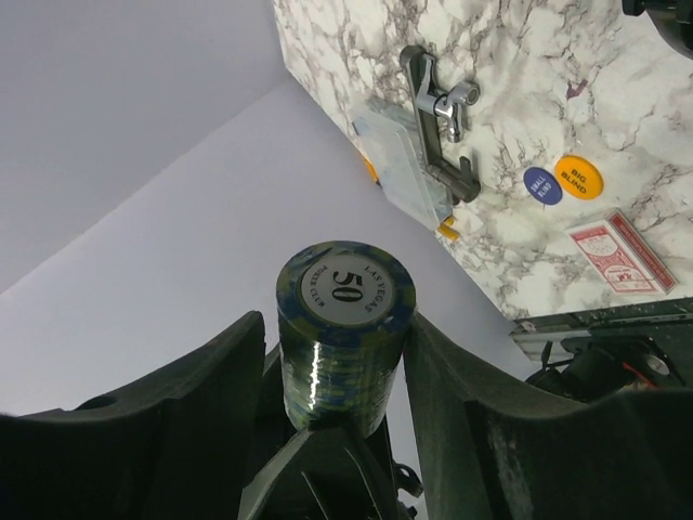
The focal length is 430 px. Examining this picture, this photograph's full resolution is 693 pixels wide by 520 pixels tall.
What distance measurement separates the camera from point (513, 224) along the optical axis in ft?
1.85

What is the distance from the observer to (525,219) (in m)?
0.53

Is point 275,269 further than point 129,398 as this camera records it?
Yes

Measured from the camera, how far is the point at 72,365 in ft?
2.79

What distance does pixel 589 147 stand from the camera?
0.37m

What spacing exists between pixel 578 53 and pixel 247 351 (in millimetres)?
335

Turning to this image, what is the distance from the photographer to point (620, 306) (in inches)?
19.20

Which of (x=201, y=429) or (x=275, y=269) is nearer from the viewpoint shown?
(x=201, y=429)

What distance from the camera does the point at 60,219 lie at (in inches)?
32.64

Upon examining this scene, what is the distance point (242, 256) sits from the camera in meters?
0.89

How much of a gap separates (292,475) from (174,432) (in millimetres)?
114

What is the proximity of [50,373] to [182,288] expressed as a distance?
1.014 feet

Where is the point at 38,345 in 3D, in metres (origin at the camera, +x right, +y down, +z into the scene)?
(-0.635, 0.167, 0.855)

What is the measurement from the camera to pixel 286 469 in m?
0.16

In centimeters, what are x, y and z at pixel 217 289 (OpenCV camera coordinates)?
(-27.5, 5.5, 87.9)

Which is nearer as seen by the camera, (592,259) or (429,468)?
(429,468)

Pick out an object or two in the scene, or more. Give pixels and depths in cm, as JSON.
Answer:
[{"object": "blue disc", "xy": [543, 185], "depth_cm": 45.2}, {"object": "orange disc", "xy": [578, 177], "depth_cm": 39.7}]

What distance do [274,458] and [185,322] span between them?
767 millimetres
